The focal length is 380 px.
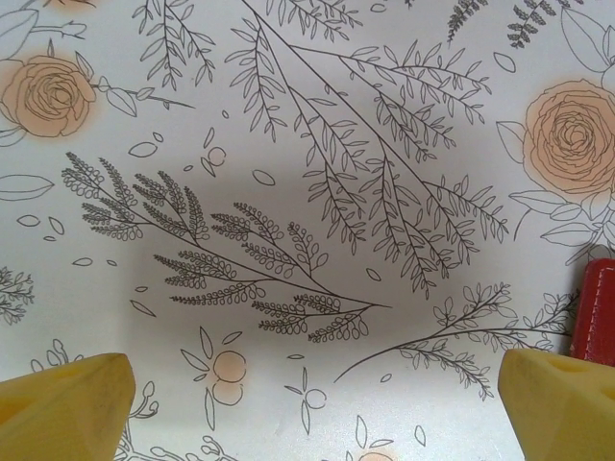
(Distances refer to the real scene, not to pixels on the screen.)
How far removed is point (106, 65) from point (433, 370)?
14.6cm

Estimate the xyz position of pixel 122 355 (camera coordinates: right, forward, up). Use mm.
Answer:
(-45, 89, -30)

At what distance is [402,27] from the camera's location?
0.12 meters

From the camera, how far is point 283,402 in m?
0.12

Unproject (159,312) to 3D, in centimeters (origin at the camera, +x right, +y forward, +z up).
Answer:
(-4.8, 11.9, -2.6)

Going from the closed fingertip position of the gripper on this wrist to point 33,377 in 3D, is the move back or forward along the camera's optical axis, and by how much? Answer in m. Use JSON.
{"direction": "back", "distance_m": 0.017}

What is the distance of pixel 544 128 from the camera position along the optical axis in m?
0.13

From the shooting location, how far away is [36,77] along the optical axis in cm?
11.9

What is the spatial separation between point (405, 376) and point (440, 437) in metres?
0.02

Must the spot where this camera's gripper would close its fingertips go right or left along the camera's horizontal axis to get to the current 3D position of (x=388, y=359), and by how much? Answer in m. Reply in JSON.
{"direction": "right", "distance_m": 0.024}

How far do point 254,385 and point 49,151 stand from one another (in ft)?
0.33

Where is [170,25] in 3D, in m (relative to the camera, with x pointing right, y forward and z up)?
(-0.046, 0.121, 0.067)

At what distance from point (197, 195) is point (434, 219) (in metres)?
0.08

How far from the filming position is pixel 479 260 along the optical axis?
124 mm

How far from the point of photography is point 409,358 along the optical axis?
4.80 inches

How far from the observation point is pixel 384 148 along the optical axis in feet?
0.40

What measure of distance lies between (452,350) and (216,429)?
8.1 centimetres

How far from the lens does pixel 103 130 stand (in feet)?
0.39

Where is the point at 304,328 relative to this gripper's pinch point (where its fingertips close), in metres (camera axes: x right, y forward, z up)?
(-0.004, 0.027, 0.003)

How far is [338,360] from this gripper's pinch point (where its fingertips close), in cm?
2.9

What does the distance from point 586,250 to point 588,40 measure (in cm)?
7.2

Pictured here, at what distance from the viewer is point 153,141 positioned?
0.394 ft
